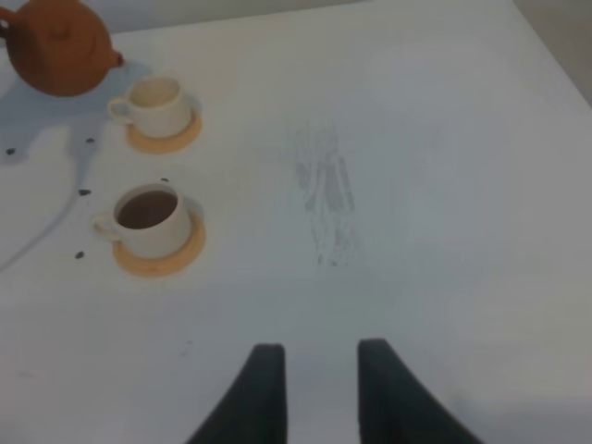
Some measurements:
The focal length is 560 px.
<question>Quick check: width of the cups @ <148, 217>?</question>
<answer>approx. 5.2 cm</answer>
